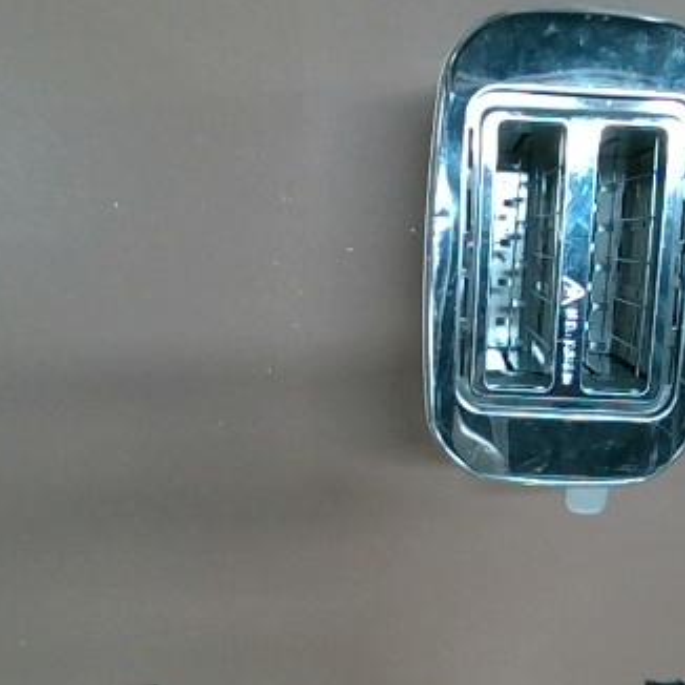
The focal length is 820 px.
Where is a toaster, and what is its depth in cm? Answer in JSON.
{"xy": [574, 242], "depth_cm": 42.3}
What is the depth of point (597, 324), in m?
0.540
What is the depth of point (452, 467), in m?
0.634
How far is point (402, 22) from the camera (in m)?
0.571
